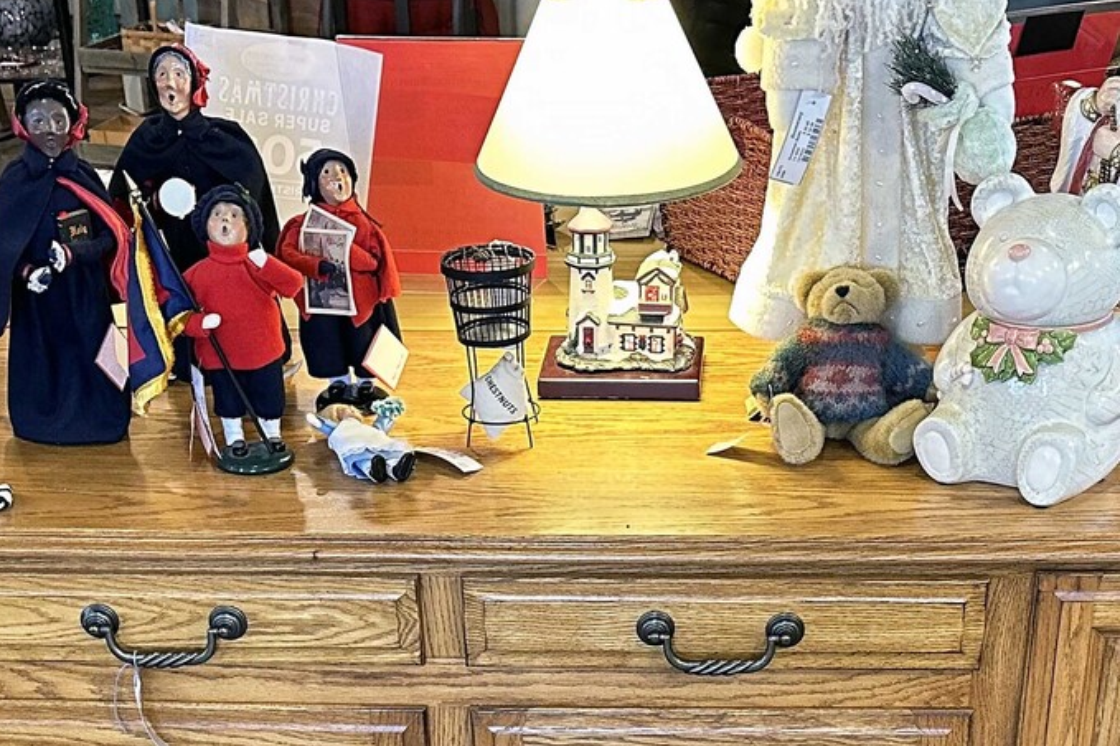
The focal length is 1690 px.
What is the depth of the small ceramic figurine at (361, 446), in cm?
147.2
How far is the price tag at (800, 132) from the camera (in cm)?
152.0
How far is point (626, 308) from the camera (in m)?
1.612
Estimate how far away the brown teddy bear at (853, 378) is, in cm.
146.1
